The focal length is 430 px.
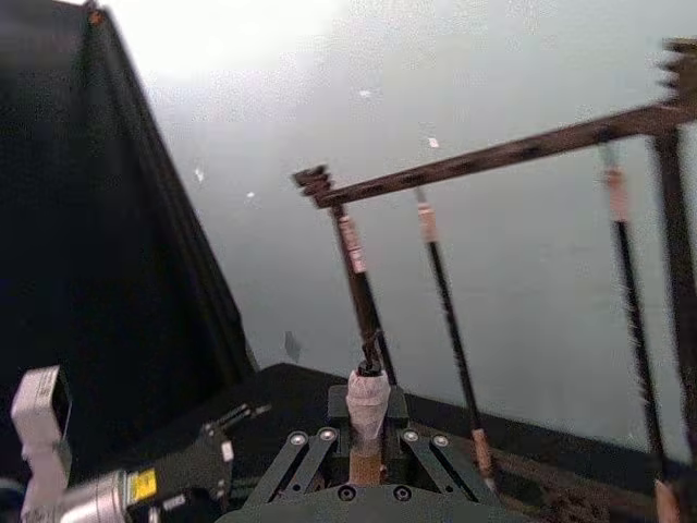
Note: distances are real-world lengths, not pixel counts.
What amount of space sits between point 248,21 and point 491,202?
461 millimetres

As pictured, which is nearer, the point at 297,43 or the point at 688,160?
the point at 688,160

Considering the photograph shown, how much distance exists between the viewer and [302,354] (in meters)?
0.888

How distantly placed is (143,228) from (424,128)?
0.723 metres

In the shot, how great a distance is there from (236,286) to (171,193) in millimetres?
259

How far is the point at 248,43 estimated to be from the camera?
658 mm

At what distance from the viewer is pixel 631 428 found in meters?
0.442

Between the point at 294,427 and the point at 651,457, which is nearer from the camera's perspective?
the point at 651,457

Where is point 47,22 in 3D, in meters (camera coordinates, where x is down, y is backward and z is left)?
(-0.486, -0.863, 0.606)

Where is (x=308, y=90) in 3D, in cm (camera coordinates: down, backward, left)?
(-24.1, -60.3, 5.3)

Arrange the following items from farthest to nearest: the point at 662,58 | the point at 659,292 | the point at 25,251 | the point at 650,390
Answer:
the point at 25,251, the point at 659,292, the point at 662,58, the point at 650,390

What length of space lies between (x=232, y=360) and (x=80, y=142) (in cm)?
58.2

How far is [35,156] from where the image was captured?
0.837m

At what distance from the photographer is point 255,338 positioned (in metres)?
1.023

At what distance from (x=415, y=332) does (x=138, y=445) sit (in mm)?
549

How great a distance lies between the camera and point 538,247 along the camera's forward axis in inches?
17.51

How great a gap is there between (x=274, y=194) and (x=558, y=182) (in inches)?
18.83

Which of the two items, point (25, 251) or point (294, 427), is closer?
point (294, 427)

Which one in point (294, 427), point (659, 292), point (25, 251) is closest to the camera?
point (659, 292)

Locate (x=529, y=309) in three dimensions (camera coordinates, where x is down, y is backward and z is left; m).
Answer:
(0.054, -0.478, -0.205)

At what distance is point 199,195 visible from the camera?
965 mm

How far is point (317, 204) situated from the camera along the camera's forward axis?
0.400 m

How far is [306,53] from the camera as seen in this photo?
58.1 centimetres
